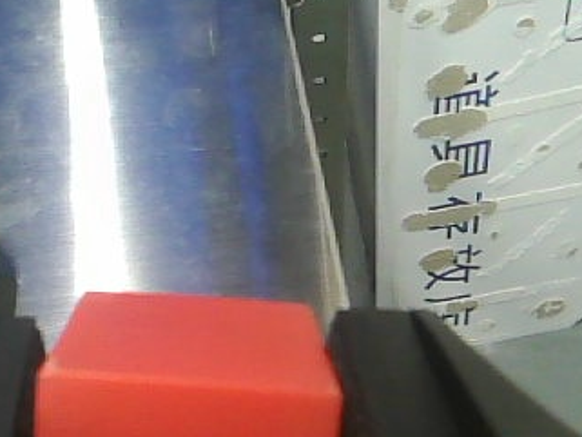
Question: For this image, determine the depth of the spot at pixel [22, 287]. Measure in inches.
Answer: Approx. 13.3 inches.

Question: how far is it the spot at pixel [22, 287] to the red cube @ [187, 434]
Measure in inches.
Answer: Approx. 10.0 inches.

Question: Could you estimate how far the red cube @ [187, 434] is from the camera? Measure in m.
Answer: Approx. 0.100 metres.

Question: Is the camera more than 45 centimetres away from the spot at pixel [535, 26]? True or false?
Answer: True.

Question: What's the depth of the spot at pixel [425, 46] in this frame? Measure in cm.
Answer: Approx. 85.9 centimetres.

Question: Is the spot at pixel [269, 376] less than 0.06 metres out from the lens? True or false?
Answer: False.

